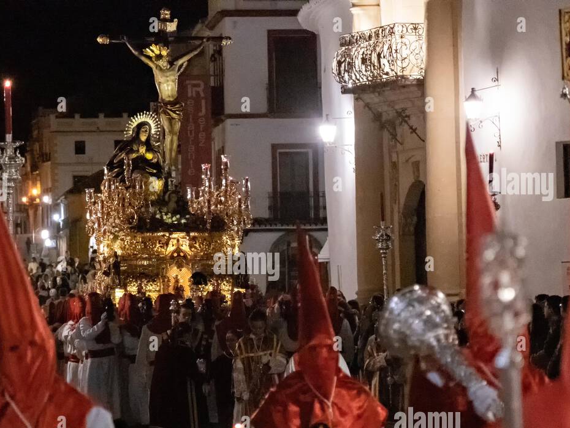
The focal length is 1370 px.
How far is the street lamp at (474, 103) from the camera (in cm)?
1571.9
